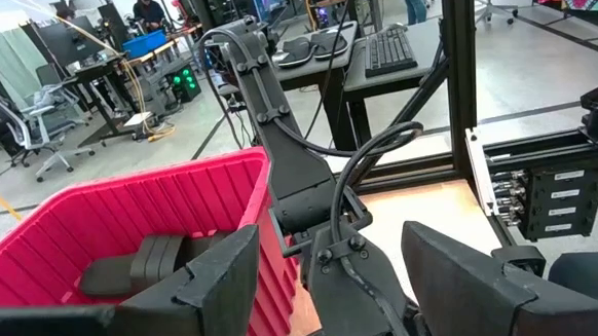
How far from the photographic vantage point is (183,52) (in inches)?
224.34

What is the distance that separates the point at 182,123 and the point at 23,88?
8.947 feet

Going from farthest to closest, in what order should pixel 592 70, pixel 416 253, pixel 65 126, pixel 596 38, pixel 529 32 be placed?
1. pixel 65 126
2. pixel 529 32
3. pixel 596 38
4. pixel 592 70
5. pixel 416 253

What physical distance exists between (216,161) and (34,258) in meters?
0.343

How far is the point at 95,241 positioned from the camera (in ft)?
2.071

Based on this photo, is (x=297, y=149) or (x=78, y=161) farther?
(x=78, y=161)

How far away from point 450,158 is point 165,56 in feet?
17.592

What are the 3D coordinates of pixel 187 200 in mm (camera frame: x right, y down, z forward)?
(-193, 57, 575)

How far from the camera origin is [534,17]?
3.993 m

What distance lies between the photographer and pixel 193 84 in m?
4.988

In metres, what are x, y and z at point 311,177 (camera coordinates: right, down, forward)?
(0.012, 0.008, 0.302)

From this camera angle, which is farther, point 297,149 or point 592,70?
point 592,70

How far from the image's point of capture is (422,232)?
3.66 inches

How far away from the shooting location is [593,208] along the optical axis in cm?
63.4

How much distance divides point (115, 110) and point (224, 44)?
15.981 ft

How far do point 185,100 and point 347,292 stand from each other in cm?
516.0

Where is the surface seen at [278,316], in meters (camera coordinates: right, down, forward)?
(-0.026, 0.192, 0.423)

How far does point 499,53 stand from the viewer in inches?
133.61

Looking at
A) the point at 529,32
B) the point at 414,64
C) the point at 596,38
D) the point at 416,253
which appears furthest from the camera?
the point at 529,32

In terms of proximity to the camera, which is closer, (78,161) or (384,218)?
(384,218)

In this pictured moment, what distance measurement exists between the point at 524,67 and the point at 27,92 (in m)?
6.359

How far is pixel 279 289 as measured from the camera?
0.434m

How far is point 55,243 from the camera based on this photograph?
22.66 inches
